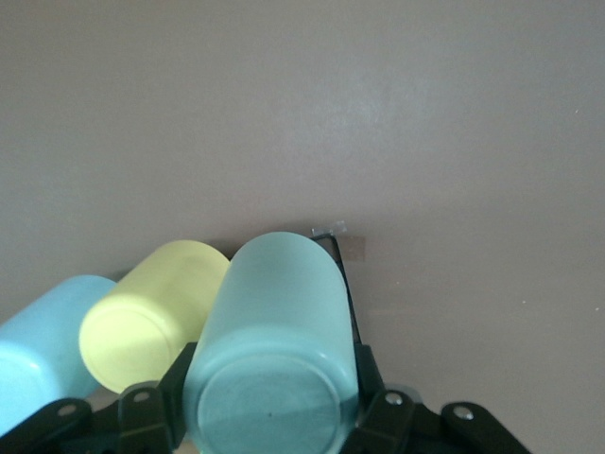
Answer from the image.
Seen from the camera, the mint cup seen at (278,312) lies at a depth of 118 millimeters.
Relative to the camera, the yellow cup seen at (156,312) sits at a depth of 183 millimeters.
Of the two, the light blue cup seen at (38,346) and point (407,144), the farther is point (407,144).
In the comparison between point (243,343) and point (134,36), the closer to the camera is point (243,343).
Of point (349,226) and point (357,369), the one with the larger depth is point (349,226).
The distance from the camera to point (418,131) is 323 millimeters.
